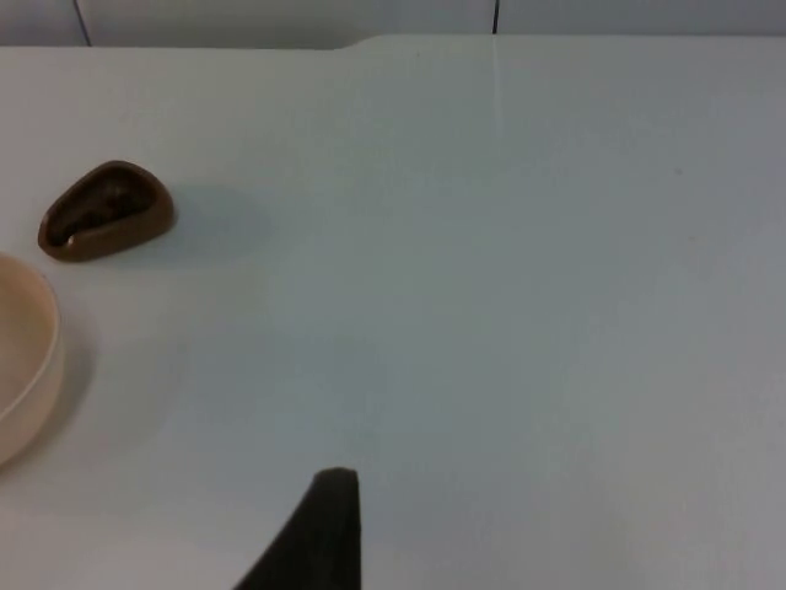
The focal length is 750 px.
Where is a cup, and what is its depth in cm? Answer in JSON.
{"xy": [106, 209], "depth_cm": 52.9}
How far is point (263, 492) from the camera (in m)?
0.413
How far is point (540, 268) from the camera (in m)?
0.523
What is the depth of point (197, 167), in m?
0.598
